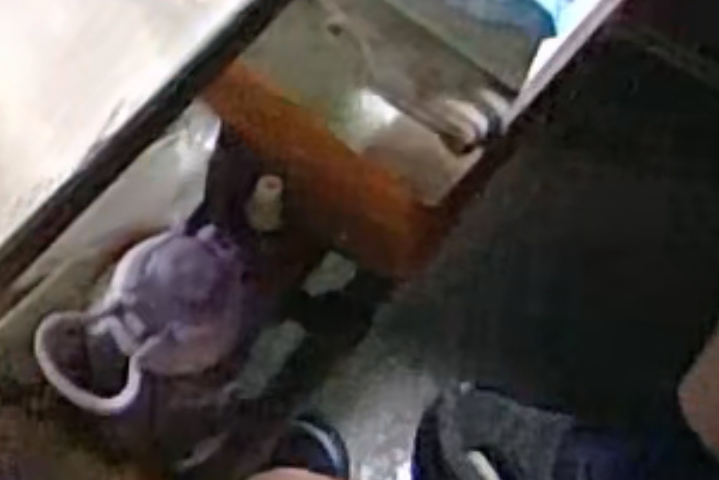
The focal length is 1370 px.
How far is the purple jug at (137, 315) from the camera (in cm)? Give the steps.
Opposite edges: (39, 368), (246, 263)
Actual size ~ 11.4 cm
Size in the image = sqrt((246 - 39)**2 + (368 - 263)**2) = 232 px
Depth = focal length * actual size / size in the image = 1370 * 11.4 / 232 = 67.3 cm
